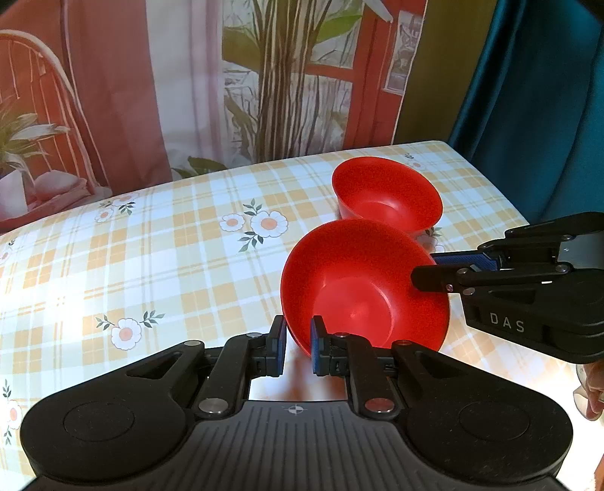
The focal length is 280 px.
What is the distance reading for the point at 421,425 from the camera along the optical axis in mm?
49

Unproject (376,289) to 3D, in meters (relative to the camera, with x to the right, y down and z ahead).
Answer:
(0.060, 0.027, 0.209)

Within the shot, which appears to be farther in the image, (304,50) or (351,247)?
(304,50)

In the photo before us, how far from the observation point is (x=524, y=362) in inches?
7.63

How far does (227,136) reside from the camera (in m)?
0.38

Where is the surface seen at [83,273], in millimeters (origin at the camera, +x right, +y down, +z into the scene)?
(-215, 19, 223)

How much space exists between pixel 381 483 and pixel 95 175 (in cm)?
47.2

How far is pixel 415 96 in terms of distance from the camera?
1.363ft

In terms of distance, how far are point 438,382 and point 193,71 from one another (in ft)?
1.25

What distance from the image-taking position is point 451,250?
0.28 metres

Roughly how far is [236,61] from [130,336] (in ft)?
1.08

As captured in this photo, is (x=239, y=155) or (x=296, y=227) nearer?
(x=296, y=227)

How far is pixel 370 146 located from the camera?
17.68 inches

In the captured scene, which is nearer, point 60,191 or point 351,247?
point 351,247

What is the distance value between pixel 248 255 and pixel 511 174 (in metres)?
0.46

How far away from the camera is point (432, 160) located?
15.79 inches

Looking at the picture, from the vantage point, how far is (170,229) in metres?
0.27
